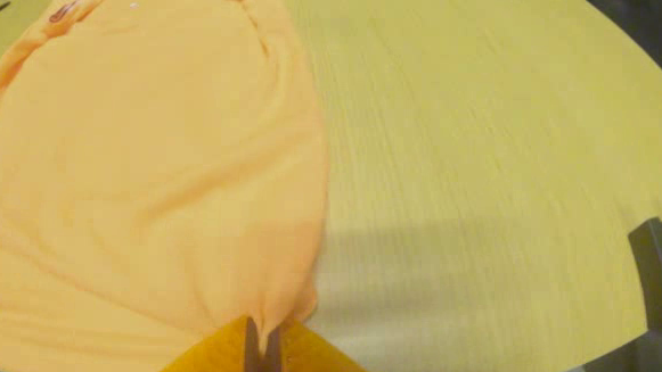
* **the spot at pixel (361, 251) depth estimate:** 173 millimeters.
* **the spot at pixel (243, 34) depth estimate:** 278 millimeters.
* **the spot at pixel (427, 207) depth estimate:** 188 millimeters.
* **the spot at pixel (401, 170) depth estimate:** 202 millimeters.
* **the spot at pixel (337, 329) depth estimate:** 152 millimeters.
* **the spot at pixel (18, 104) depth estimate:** 226 millimeters.
